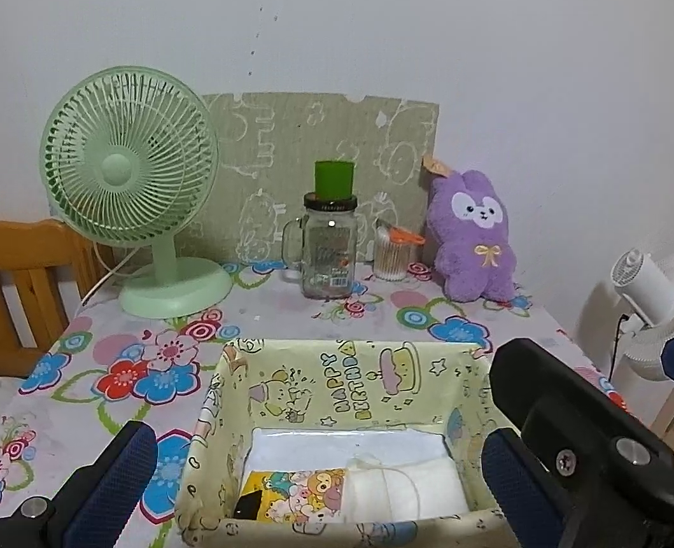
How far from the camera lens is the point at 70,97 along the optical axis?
0.32 metres

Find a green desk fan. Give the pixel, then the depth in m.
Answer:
(135,187), 0.370 m

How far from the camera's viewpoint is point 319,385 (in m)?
0.29

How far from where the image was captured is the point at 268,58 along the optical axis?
0.53 meters

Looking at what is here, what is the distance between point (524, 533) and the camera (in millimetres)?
69

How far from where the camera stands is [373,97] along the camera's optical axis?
0.57 meters

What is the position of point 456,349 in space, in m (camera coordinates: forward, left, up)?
(0.286, -0.092, -0.056)

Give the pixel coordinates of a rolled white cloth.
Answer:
[409, 492]

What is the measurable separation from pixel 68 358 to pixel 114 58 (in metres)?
0.46

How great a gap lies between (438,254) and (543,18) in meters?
0.50

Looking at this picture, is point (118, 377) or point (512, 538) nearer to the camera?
point (512, 538)

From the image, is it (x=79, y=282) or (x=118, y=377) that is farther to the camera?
(x=79, y=282)

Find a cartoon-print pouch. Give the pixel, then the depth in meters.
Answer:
(294, 496), 0.213 meters

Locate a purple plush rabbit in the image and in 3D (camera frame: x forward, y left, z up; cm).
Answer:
(476,238), at (55.4, -20.6, 5.5)

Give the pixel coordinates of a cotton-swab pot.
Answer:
(393, 254)

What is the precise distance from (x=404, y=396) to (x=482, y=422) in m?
0.07

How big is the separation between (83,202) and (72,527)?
412mm

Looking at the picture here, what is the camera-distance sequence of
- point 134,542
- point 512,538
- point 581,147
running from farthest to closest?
point 581,147
point 134,542
point 512,538

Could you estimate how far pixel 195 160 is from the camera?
39.2 cm

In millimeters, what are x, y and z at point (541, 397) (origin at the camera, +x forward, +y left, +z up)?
(72, -44, -25)

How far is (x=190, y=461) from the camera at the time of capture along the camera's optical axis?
0.17 metres

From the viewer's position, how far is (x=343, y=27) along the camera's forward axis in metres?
0.52
